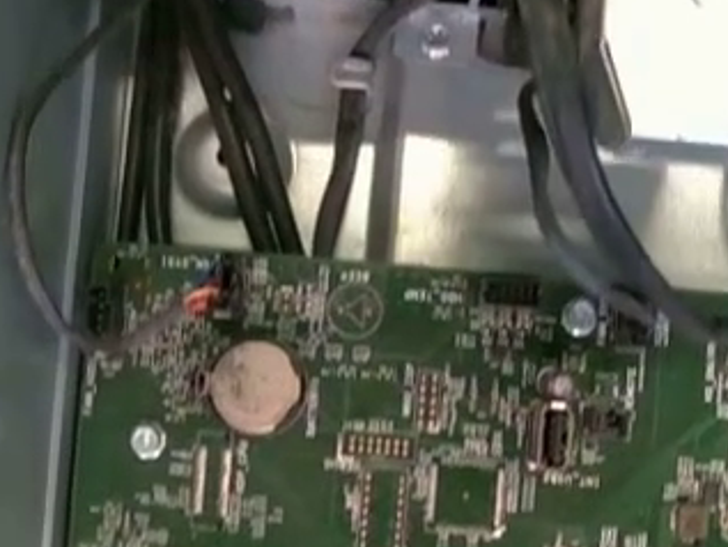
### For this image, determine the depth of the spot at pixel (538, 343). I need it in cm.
20.4 centimetres.

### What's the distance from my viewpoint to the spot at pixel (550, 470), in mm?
200 millimetres, roughly.

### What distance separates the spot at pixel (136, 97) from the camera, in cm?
Estimated at 22.6 centimetres.

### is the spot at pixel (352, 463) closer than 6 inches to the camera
No

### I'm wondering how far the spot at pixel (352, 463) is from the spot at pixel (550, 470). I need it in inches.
Somewhere around 1.7 inches.

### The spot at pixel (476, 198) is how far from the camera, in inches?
8.8 inches from the camera.

